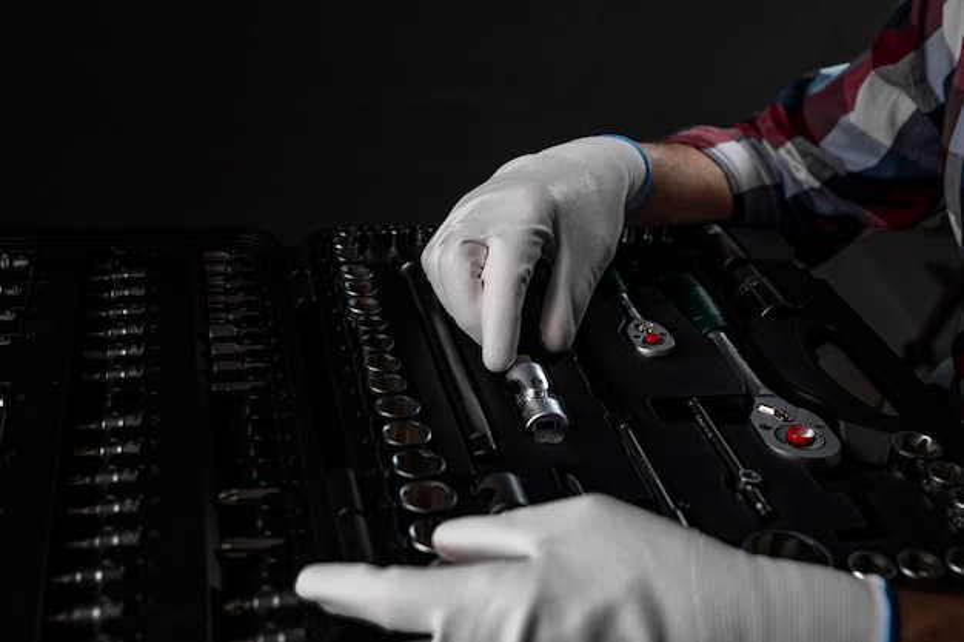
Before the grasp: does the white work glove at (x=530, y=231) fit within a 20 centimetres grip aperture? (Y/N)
Y
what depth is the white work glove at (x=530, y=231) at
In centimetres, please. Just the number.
114.1
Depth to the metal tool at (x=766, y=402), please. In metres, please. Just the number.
1.081
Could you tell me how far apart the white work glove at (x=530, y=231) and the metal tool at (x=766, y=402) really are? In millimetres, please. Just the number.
185
